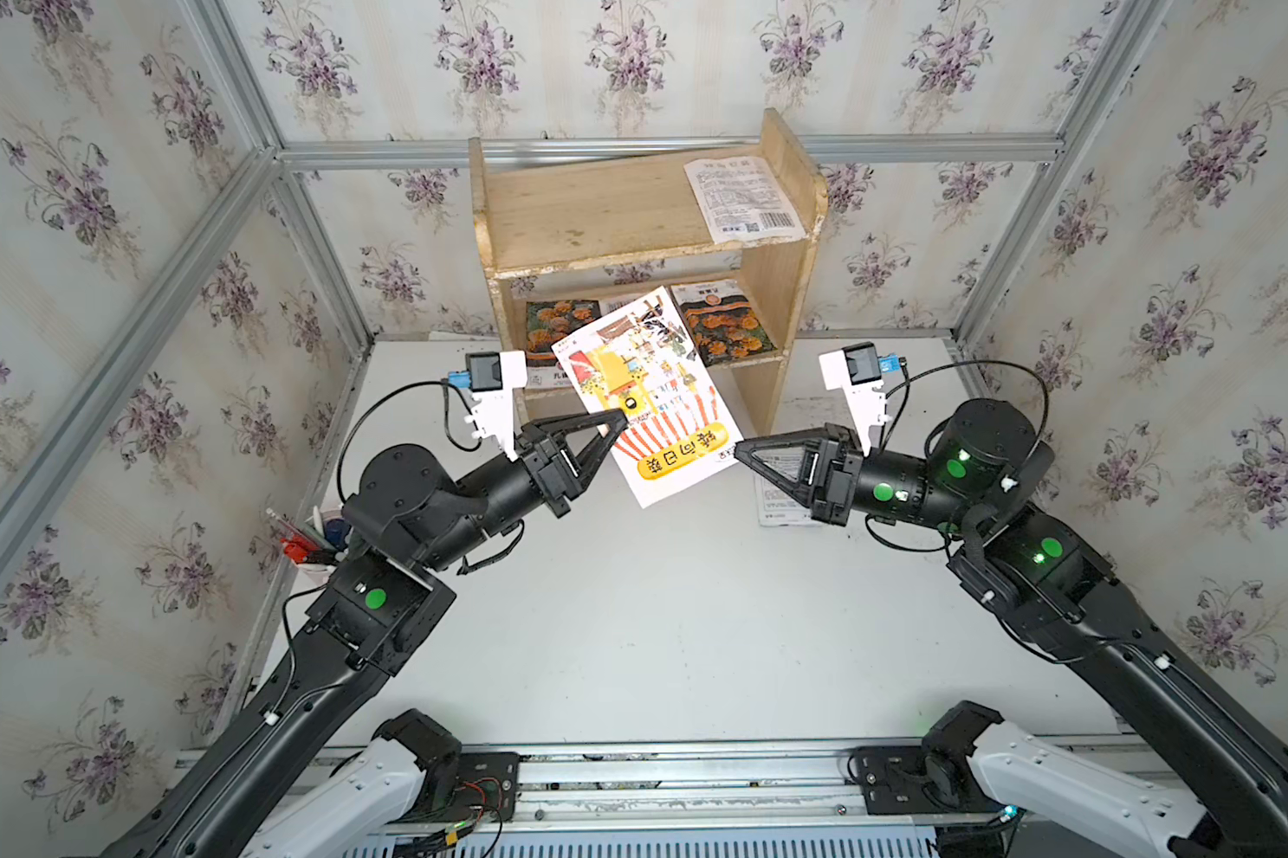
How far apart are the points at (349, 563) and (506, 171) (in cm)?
53.7
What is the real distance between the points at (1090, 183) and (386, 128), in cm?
106.0
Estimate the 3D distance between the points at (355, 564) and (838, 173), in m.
0.913
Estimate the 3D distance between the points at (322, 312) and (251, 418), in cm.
27.4
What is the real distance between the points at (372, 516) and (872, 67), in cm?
88.7
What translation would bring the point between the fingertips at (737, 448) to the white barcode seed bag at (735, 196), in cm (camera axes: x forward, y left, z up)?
21.3, -2.9, 29.4
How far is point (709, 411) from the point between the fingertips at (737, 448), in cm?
4.2
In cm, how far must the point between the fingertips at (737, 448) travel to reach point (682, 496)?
6.6
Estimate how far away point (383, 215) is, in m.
1.061
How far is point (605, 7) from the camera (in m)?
0.841
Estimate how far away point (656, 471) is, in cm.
57.7
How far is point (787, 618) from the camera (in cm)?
88.5
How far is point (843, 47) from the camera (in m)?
0.882
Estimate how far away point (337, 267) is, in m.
1.124
